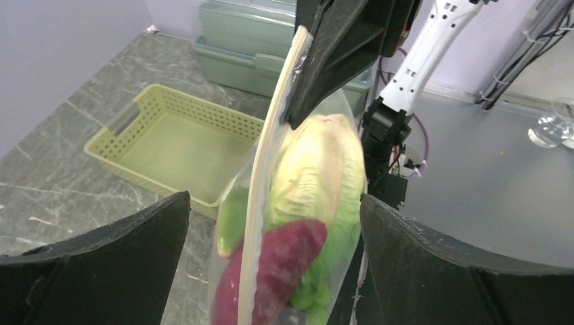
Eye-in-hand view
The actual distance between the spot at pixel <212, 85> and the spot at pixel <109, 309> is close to 0.741 metres.
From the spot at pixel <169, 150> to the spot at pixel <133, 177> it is 0.119 metres.
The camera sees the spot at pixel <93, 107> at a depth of 0.707 metres.
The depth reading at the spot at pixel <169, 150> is 0.640 metres.
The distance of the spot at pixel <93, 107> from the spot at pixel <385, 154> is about 0.696 metres.
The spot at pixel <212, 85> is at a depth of 0.766 metres.
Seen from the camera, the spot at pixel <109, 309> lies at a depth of 0.082 metres.
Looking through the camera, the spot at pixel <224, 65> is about 0.692 metres away.
